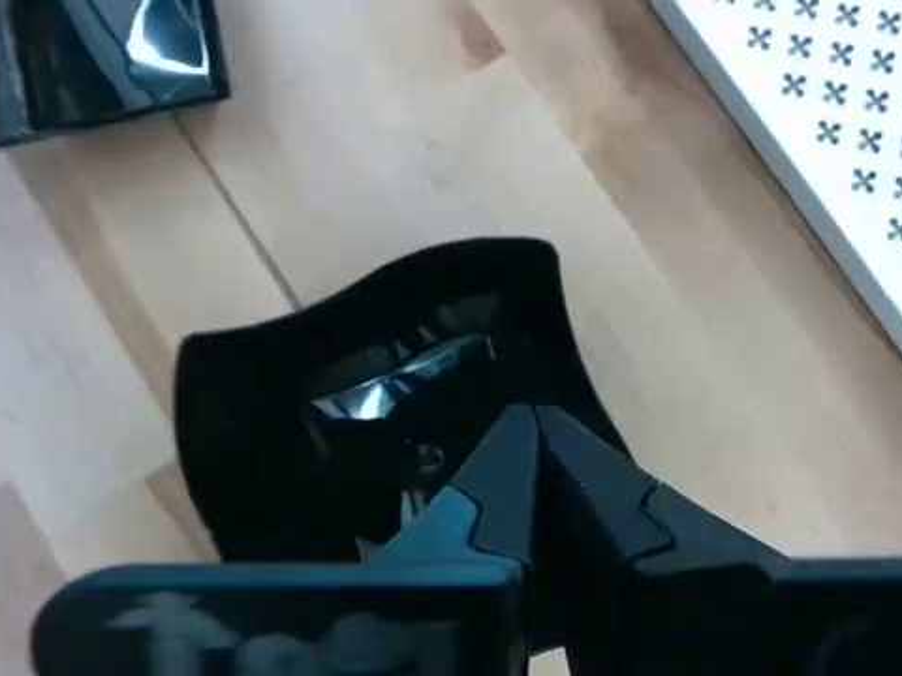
Up/down (gripper camera) from the tool axis to the small square black plate seen at (91, 62): up
lateral correction for the small square black plate seen at (91, 62): left by 11.1 centimetres
